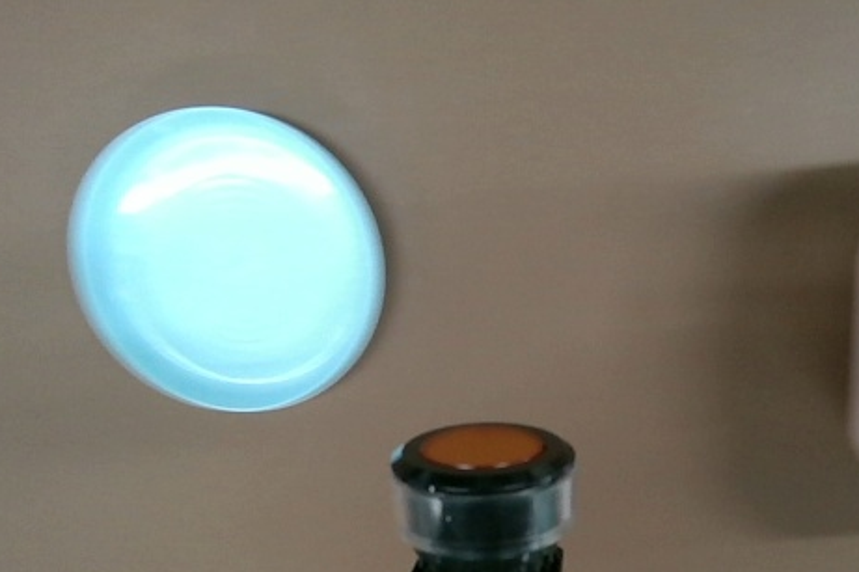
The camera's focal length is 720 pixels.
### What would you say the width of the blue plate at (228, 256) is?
My estimate is 19.0 cm.

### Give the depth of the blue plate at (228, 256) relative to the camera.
The camera is 44.9 cm from the blue plate at (228, 256).

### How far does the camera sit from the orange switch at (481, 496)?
12.3 cm, roughly.

